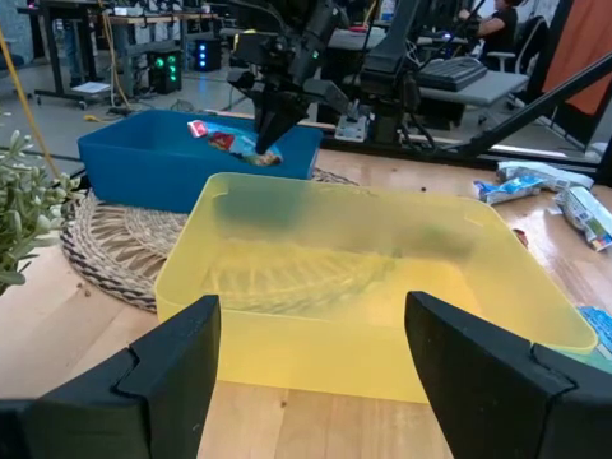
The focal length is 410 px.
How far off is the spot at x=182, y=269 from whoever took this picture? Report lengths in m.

0.286 m

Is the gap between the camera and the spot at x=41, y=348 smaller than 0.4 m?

yes

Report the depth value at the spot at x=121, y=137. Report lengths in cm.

51.1 cm

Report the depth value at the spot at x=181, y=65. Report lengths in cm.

484.9 cm

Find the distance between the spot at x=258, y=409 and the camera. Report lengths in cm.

25.4 cm

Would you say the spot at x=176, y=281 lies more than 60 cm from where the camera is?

no

